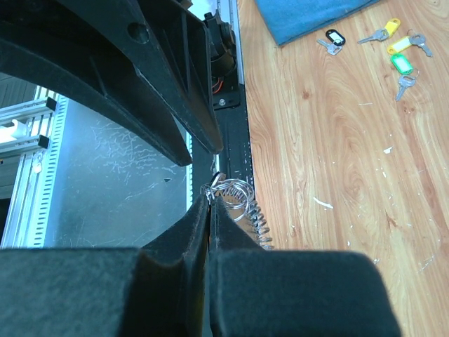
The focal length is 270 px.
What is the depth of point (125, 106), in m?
0.146
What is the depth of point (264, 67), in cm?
57.2
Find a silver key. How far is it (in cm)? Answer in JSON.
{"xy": [381, 35], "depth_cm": 51.4}
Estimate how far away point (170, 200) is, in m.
0.529
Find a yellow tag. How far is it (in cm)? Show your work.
Pixel: (401, 45)
Edges: (389, 52), (409, 40)
Apparent size = √((409 − 389)² + (52 − 40)²) = 23 px
Physical size ≈ 4.1 cm
Distance from the camera = focal length × physical size / apparent size = 270 × 4.1 / 23 = 48.1 cm
